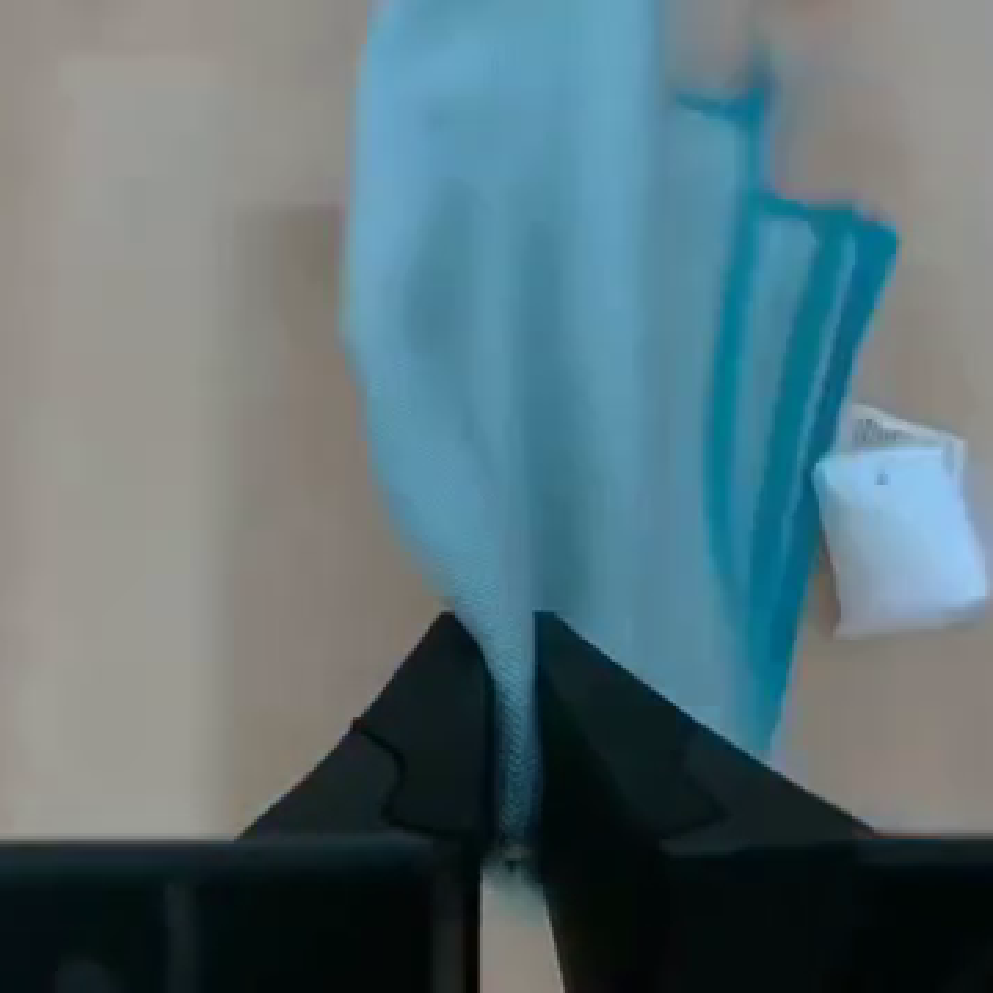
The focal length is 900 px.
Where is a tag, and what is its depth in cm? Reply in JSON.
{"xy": [900, 519], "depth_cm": 23.0}
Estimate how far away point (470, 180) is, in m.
0.14
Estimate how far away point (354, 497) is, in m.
0.24
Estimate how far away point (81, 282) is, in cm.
24.6
